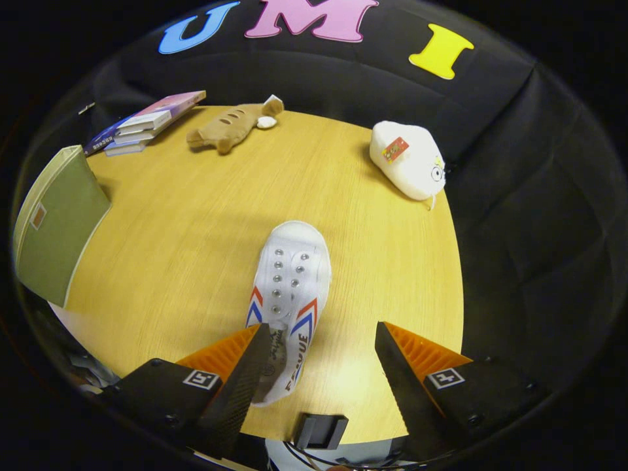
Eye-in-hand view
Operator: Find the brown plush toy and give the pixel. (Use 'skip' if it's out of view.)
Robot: 229,124
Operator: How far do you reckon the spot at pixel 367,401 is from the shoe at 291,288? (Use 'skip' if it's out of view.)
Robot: around 171mm
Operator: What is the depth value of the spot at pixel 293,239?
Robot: around 240mm
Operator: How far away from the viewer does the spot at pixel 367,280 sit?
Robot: around 261mm
